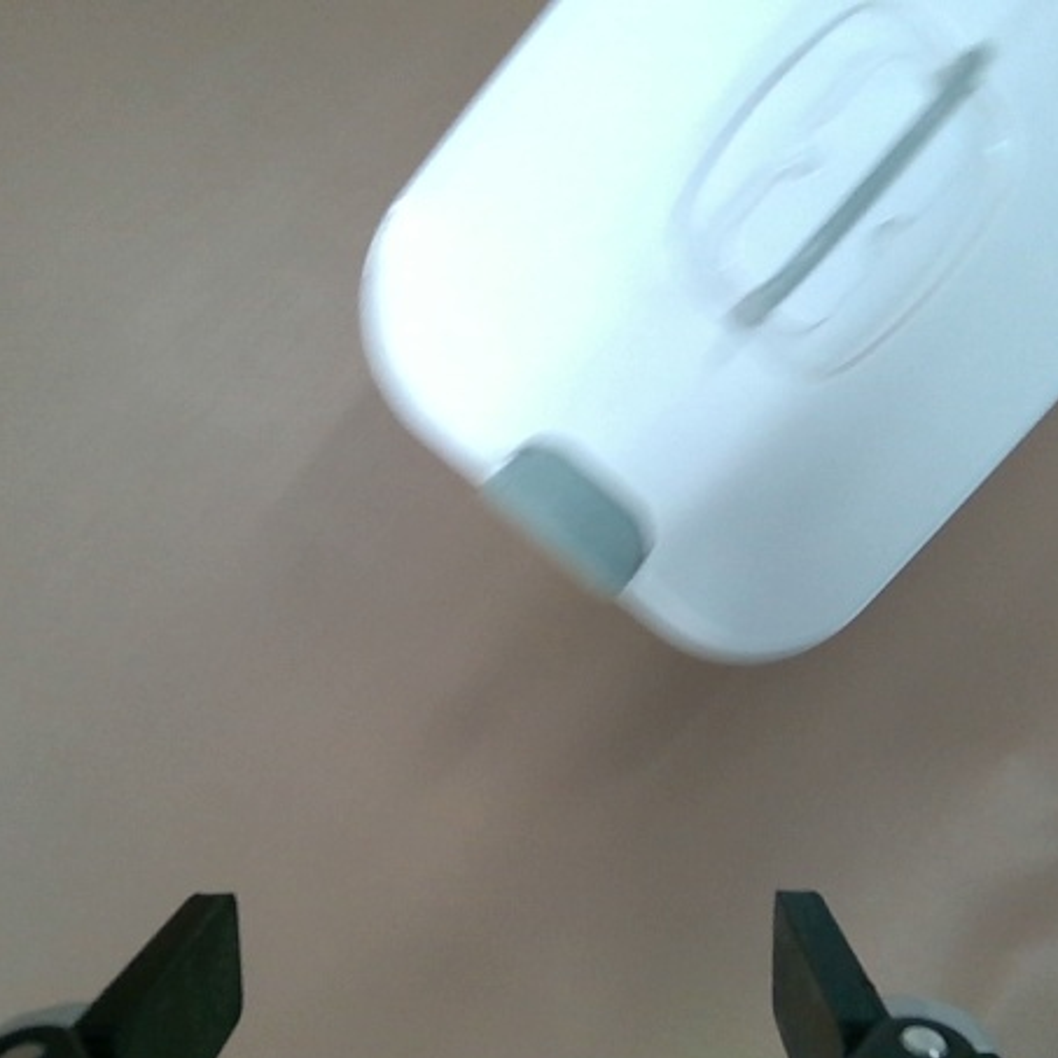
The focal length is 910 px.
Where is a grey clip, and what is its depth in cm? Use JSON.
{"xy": [571, 512], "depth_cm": 33.2}
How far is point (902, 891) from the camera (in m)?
0.568
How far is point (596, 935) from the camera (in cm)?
54.7
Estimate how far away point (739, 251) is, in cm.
31.9
